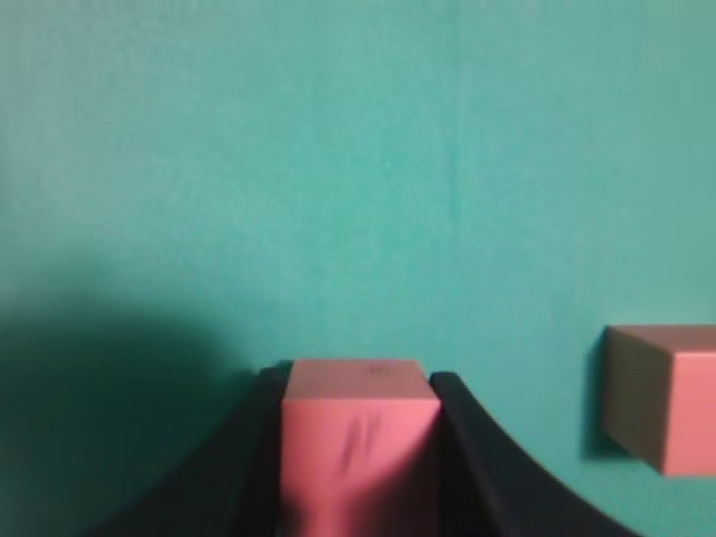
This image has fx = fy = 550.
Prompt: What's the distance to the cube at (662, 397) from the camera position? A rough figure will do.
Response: About 13 cm.

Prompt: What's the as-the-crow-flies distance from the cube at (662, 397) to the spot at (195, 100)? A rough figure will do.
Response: About 14 cm.

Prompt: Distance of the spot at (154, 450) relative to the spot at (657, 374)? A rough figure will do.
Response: About 13 cm.

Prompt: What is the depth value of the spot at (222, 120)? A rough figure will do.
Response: About 14 cm.

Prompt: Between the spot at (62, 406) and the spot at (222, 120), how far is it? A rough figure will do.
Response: About 9 cm.

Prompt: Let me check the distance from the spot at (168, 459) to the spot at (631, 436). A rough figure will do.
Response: About 12 cm.

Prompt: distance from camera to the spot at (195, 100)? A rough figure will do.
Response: About 14 cm.

